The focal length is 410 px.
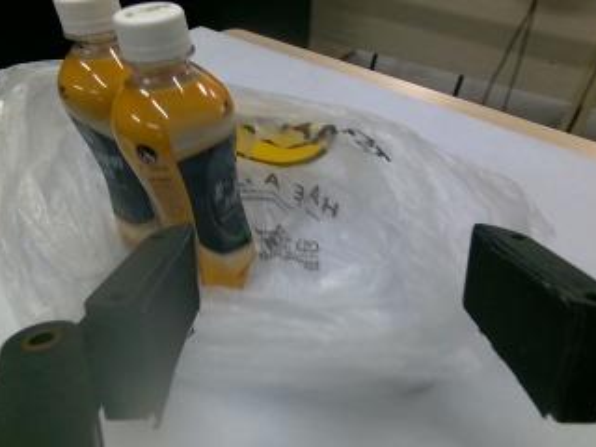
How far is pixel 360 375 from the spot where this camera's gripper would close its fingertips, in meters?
0.137

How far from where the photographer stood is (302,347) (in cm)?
22.7

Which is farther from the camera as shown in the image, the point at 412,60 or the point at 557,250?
the point at 412,60

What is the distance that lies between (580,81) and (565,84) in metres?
0.041

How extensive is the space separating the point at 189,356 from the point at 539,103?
5.312 feet

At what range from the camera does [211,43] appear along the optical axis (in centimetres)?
59.5

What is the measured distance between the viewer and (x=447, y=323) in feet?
0.766

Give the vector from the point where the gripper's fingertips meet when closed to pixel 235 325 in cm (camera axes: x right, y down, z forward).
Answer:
(-4.4, 5.2, 12.1)

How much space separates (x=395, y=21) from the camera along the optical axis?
1437 millimetres

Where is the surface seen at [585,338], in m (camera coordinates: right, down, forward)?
(0.049, 0.020, 0.069)

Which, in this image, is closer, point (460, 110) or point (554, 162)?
point (554, 162)

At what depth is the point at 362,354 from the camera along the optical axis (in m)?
0.230

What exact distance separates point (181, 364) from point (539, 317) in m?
0.200

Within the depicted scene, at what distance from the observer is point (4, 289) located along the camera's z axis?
27.4 centimetres

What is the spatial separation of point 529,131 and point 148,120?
0.397 m

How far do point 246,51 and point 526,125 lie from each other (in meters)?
0.373

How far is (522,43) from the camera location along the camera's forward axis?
1.259m

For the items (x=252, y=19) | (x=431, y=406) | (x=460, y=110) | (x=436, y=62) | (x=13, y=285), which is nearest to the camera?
(x=431, y=406)

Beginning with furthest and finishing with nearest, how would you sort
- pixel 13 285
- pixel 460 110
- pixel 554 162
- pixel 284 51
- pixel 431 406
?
pixel 284 51 > pixel 460 110 > pixel 554 162 > pixel 13 285 > pixel 431 406

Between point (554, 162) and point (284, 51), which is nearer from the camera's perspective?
point (554, 162)

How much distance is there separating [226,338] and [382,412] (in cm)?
9.4

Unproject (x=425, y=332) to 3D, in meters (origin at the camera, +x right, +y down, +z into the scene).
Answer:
(0.072, 0.062, 0.230)

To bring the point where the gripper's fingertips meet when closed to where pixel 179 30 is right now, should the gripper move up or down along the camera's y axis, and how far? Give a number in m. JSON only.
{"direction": "up", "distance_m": 0.089}

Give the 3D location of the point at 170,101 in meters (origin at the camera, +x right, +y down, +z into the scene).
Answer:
(-0.056, -0.054, 0.178)

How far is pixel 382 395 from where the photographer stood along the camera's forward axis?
215 mm

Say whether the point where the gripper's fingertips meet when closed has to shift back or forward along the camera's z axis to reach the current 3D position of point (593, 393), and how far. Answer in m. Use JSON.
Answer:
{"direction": "back", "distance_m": 0.039}

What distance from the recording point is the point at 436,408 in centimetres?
20.9
